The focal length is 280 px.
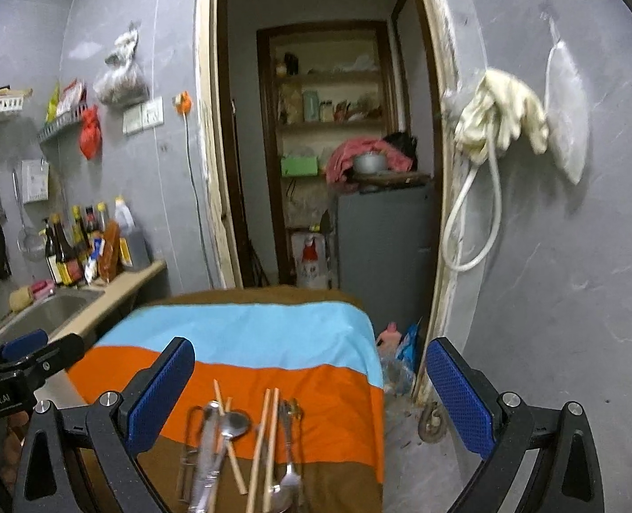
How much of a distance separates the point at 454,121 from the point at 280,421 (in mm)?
766

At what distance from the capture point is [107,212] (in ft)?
2.614

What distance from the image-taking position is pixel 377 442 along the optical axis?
30.6cm

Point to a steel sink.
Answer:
(51, 309)

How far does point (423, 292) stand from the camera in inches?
49.54

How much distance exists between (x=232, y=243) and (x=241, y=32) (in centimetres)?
185.6

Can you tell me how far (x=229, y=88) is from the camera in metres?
0.763

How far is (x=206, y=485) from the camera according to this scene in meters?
0.196

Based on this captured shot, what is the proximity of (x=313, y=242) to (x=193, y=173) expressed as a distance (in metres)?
1.093

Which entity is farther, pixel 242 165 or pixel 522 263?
pixel 242 165

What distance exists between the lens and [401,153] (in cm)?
157.3

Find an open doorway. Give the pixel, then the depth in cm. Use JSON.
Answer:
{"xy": [332, 162], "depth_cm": 177.4}

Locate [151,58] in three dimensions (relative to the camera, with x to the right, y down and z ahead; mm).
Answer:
(-526, -651, 592)

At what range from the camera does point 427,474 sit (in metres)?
0.726

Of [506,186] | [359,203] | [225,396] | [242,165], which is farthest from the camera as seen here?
[242,165]

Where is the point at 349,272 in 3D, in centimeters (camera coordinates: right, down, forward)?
(14.8, 7.2, 122.4)

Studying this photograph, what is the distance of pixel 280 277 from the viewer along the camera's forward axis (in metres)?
2.249

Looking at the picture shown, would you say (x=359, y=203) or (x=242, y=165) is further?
(x=242, y=165)

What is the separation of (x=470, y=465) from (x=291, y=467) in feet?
2.885
